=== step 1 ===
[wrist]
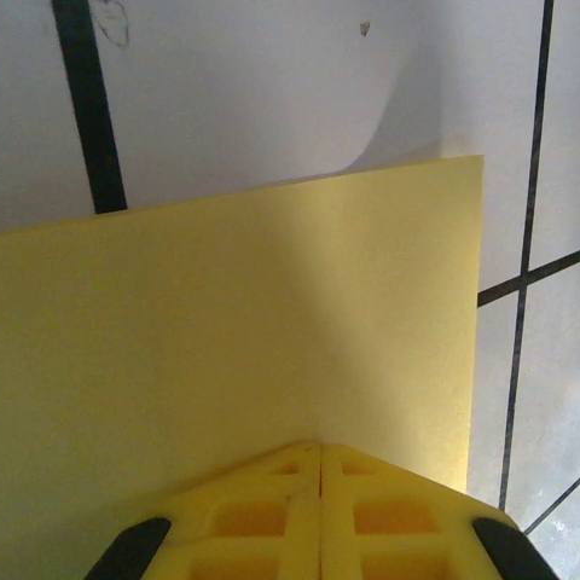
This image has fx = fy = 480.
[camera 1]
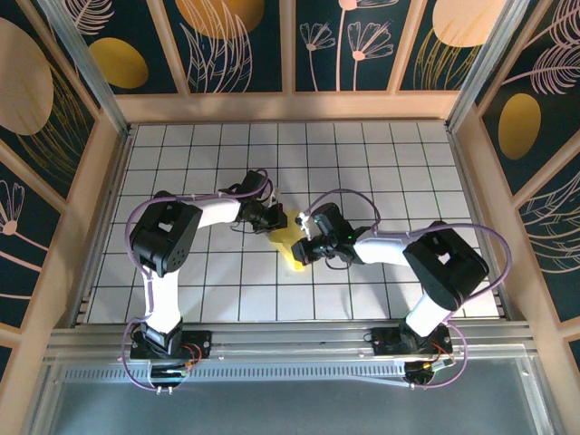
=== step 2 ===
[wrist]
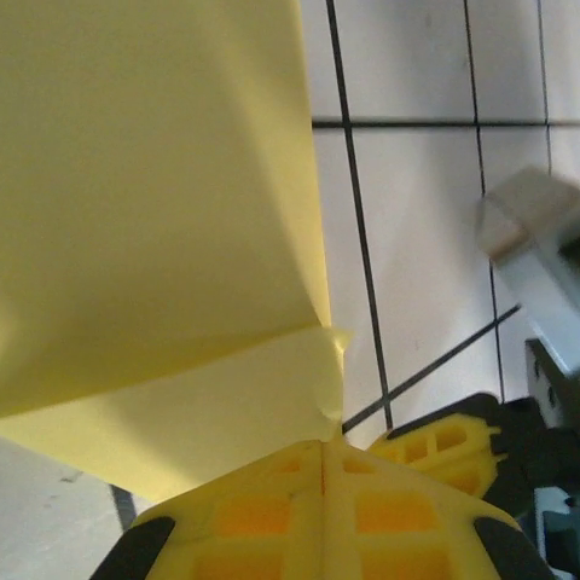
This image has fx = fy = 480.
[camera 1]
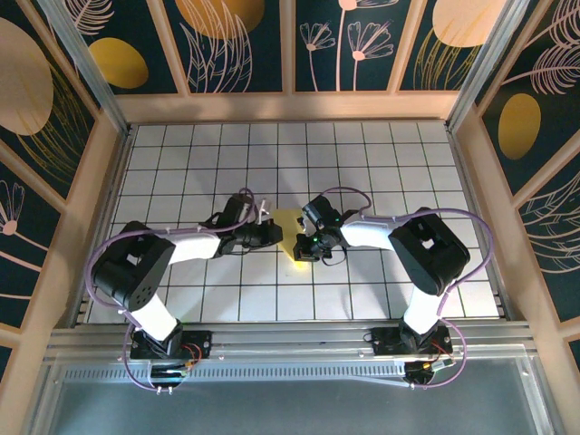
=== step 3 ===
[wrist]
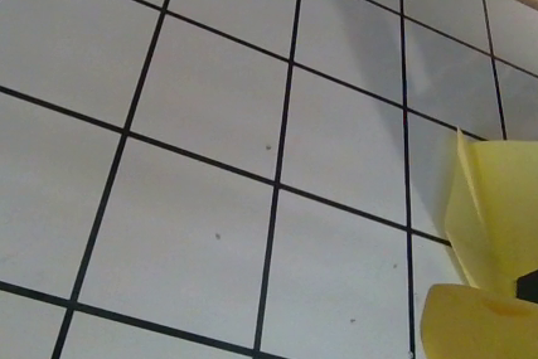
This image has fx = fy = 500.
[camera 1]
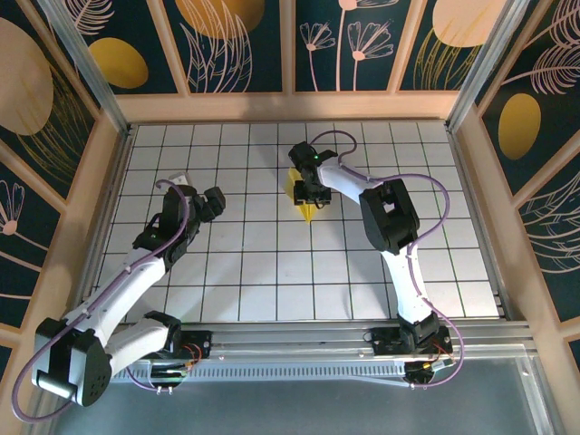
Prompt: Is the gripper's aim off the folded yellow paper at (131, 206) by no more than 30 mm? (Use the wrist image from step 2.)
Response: no

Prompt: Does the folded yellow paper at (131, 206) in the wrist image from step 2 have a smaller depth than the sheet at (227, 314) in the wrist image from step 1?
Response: no

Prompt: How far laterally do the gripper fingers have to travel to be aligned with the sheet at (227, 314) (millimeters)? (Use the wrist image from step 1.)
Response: left 14

